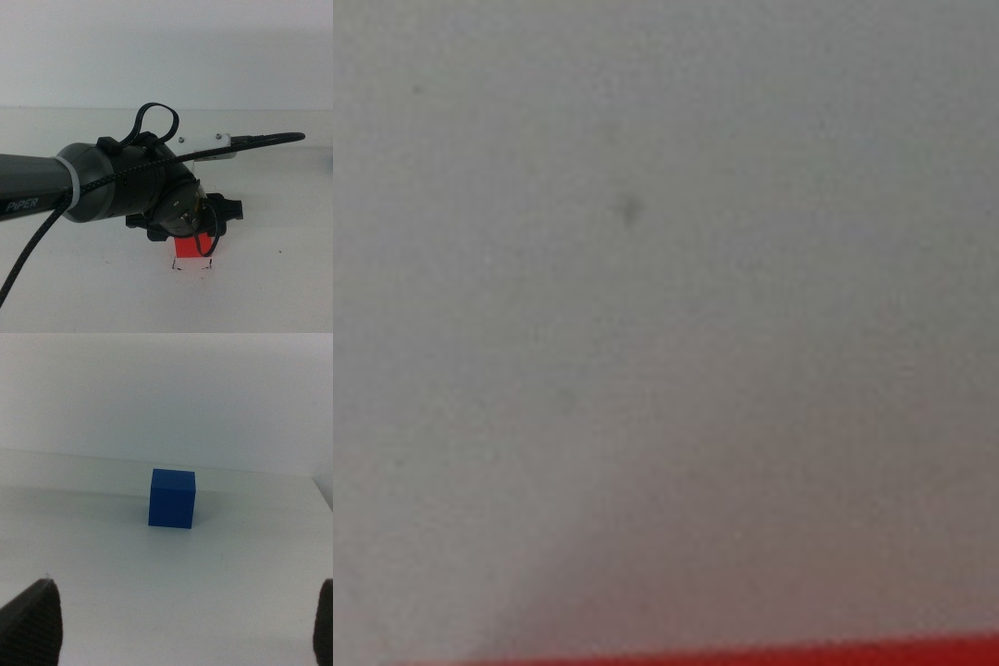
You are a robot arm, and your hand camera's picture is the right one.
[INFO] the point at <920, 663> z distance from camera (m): 0.104
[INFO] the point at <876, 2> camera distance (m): 0.156
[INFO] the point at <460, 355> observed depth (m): 0.148
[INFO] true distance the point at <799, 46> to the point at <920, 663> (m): 0.064
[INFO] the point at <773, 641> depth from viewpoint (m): 0.148
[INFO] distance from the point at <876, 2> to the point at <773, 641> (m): 0.049
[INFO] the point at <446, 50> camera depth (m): 0.152
